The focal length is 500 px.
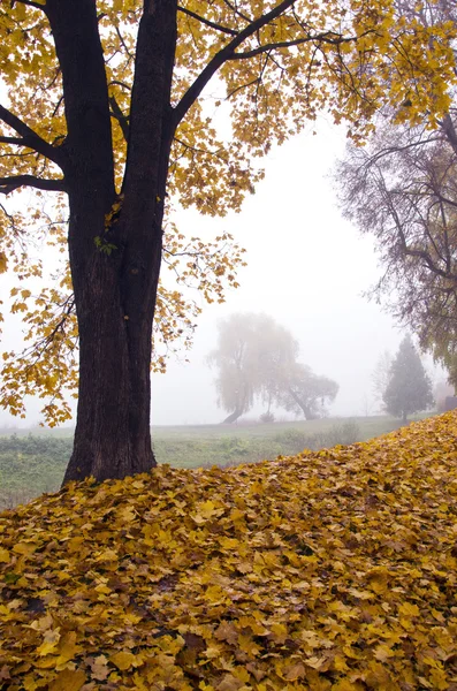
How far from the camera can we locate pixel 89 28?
505 cm

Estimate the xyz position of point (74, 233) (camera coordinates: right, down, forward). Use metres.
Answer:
(-1.60, -1.16, 5.18)

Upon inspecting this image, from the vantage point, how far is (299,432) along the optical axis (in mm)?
26594

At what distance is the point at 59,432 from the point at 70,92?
1217 inches

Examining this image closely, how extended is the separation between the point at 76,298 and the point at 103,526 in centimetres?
235

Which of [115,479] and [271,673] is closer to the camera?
[271,673]

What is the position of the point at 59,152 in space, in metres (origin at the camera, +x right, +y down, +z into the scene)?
(-1.73, -1.97, 5.12)

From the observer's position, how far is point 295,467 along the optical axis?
592 centimetres

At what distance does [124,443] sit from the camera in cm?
489

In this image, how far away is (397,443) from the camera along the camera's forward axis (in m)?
7.96

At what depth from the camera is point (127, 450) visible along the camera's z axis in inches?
193

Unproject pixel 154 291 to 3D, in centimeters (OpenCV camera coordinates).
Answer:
(-78, -57, 532)

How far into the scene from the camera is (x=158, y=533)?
12.5ft

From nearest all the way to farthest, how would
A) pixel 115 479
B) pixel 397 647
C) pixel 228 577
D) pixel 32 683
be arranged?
pixel 32 683 → pixel 397 647 → pixel 228 577 → pixel 115 479

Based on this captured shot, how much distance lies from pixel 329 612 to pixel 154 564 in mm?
1191

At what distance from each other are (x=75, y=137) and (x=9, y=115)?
2.04 feet

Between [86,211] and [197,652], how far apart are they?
4.11 metres

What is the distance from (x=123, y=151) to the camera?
7203mm

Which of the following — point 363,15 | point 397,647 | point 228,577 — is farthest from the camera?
point 363,15

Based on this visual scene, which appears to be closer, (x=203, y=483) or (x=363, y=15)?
(x=203, y=483)

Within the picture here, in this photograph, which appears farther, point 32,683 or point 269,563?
point 269,563

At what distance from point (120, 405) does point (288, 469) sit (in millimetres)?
2149

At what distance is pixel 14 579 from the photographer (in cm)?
319
